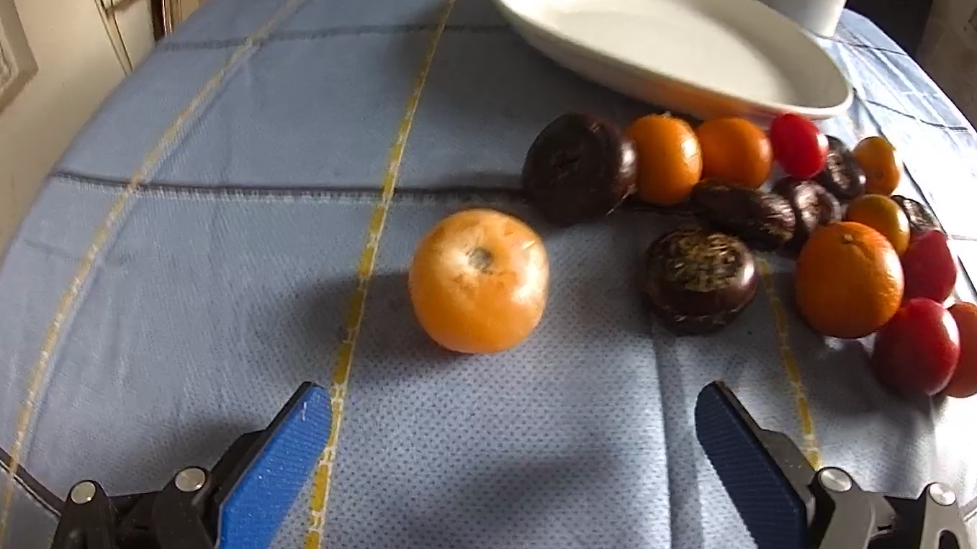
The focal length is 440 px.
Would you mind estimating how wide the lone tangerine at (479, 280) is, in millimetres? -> About 40 millimetres.
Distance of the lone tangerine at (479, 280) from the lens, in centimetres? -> About 11.9 centimetres.
